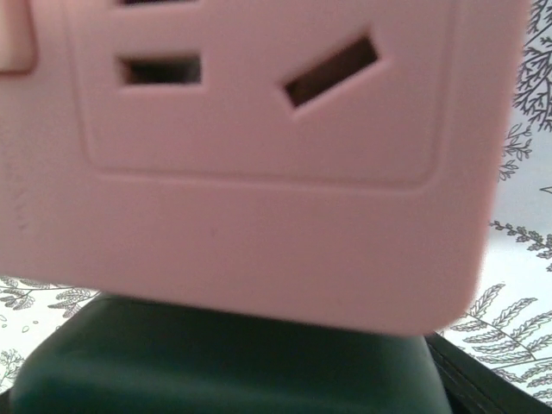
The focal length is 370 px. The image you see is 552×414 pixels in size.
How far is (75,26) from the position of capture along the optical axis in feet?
0.101

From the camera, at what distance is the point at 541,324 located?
119 mm

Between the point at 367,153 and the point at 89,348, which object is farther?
the point at 89,348

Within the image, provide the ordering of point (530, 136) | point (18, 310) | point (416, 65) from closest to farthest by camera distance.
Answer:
point (416, 65) → point (530, 136) → point (18, 310)

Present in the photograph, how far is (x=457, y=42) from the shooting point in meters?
0.026

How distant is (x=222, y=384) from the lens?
4.7 centimetres

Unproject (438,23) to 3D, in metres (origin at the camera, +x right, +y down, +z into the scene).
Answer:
(0.011, -0.013, 0.026)

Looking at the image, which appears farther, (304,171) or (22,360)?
(22,360)

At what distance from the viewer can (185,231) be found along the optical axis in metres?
0.035

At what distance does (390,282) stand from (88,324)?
4.6 cm

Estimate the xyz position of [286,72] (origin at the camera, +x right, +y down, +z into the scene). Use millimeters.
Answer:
(1, -10, 28)

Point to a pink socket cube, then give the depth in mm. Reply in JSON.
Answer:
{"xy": [211, 172], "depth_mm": 32}

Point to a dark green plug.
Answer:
[228, 363]

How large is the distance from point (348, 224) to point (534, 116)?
0.323 ft

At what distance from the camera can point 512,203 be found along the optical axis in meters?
0.111

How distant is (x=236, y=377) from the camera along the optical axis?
48 millimetres

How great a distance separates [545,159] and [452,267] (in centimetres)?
9.6

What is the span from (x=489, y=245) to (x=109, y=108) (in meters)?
0.116

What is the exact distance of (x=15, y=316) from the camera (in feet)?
0.546
